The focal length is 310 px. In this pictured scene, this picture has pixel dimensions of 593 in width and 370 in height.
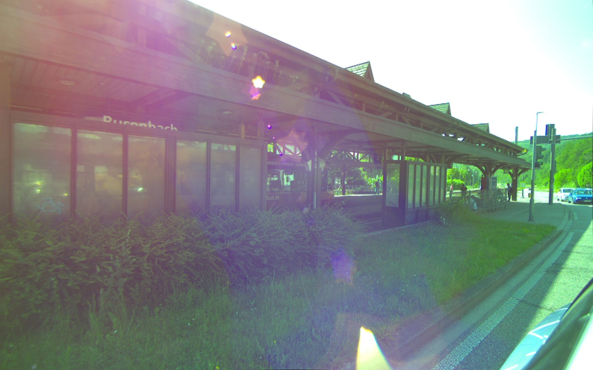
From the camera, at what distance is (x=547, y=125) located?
25608 mm

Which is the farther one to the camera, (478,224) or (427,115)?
(427,115)

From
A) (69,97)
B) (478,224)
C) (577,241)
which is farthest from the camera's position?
(478,224)

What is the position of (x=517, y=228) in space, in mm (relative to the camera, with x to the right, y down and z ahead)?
(7039, 1413, 9609)

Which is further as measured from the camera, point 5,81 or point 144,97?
point 144,97

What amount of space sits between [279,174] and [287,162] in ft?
3.00

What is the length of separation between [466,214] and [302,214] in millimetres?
9257

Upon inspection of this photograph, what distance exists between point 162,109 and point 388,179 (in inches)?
307

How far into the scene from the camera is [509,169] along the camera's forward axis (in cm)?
2648

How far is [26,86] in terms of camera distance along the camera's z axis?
15.7ft

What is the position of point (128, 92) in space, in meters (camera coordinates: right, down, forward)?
(-2.60, -1.36, 4.86)

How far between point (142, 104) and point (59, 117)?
2050 mm

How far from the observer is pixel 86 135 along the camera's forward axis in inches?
158

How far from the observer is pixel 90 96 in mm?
5366

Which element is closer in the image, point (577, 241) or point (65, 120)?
point (65, 120)

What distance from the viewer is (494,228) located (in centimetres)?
904

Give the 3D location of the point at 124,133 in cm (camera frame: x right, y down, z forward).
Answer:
(-235, -64, 427)

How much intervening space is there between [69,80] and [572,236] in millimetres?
12701

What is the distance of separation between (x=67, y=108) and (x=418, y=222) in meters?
10.4

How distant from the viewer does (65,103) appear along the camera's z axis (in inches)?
233

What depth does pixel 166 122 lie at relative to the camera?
5.94 m

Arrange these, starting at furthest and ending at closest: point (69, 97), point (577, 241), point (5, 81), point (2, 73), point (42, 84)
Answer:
point (577, 241), point (69, 97), point (42, 84), point (5, 81), point (2, 73)

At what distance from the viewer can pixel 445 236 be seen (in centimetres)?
767
